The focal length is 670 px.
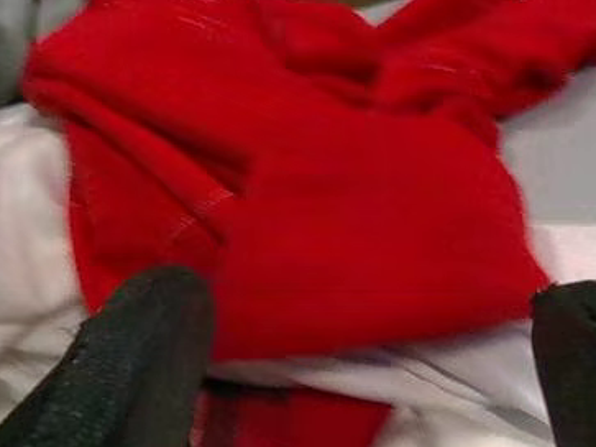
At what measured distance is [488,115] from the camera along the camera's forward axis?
358mm

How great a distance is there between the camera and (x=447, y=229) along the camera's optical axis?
163mm

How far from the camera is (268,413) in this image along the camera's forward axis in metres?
0.164

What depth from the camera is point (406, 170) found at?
0.169 metres

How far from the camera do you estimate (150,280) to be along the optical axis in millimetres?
94

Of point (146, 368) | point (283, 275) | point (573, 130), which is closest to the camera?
point (146, 368)

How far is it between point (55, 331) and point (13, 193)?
39 millimetres

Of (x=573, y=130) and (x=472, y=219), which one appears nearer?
(x=472, y=219)

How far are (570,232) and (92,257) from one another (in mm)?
140

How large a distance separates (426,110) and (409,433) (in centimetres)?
22.1

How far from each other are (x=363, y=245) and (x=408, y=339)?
24mm

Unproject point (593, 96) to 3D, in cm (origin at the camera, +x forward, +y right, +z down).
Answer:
(41.2, 18.1, -7.8)

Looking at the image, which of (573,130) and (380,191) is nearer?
(380,191)

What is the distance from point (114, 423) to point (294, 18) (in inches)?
9.17

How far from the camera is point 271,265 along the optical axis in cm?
15.7

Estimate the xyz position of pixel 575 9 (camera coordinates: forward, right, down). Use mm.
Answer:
(434, 178, -137)

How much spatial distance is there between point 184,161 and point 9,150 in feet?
0.177

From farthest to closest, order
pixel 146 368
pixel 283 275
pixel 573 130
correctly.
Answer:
pixel 573 130 > pixel 283 275 > pixel 146 368

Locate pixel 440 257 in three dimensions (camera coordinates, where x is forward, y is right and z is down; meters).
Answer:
(0.161, 0.034, 0.008)

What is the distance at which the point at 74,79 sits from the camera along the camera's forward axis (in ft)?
0.618

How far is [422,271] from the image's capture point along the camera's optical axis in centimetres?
15.8

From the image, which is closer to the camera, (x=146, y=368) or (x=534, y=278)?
(x=146, y=368)

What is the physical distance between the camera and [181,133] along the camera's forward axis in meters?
0.175
